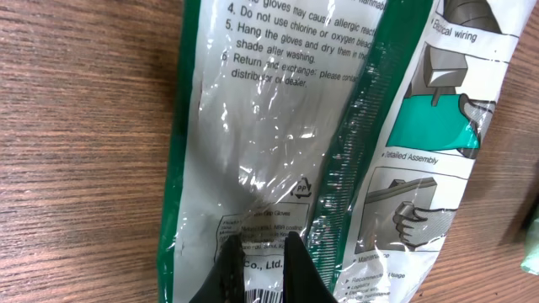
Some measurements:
**Give me the in-plane correction for aiming the gripper at the package at column 339, row 89. Measure in centimetres.**
2.3 cm to the right, then 5.2 cm up.

**Tell me how far into the scene the package at column 339, row 89 sits, measured from the camera. Measure in centimetres.**
8.8 cm.

